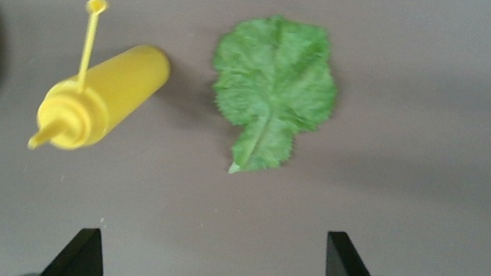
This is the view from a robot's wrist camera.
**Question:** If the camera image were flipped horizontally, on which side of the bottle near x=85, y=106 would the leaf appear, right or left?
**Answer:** Left

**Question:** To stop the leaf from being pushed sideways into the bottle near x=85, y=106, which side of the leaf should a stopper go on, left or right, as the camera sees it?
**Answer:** Left

